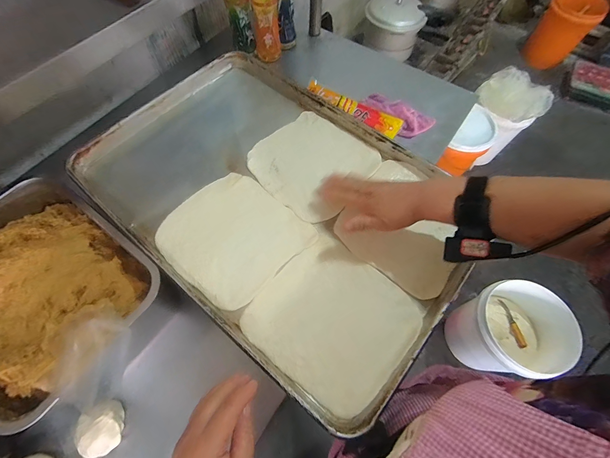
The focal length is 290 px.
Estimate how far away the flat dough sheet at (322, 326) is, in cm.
40.4
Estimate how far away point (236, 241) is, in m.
0.448
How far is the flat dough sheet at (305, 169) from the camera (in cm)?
51.2
